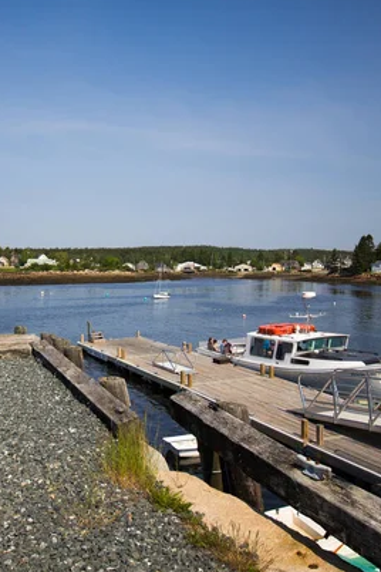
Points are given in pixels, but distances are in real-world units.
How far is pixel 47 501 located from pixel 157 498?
118 cm

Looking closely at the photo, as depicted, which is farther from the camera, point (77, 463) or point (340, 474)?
point (340, 474)

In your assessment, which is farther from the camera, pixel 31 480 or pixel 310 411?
pixel 310 411

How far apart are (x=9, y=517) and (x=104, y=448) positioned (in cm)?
211

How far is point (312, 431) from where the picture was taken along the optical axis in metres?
14.1

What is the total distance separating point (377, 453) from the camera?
12807 mm

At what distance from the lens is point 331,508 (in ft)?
16.4

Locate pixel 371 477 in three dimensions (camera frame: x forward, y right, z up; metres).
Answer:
(11.70, 3.85, -4.09)

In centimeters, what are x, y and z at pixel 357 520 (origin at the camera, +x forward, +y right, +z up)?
(476, 144, -203)

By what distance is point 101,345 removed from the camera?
3341 centimetres

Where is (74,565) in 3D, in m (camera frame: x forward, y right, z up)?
(4.49, -0.98, -2.36)

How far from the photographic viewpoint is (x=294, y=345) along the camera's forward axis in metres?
22.2

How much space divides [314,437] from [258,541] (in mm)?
9062

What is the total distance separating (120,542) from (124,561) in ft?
0.98

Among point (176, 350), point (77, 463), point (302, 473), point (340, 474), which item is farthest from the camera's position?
point (176, 350)

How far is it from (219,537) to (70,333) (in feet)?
144

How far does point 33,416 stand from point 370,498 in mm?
5849

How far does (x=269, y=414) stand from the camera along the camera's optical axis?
53.4 ft

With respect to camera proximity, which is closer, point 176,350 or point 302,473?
point 302,473

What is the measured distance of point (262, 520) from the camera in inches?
229

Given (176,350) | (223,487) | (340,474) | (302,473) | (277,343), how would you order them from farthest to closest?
1. (176,350)
2. (277,343)
3. (340,474)
4. (223,487)
5. (302,473)

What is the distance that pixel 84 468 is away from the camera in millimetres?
6621

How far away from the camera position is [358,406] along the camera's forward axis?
15.3m
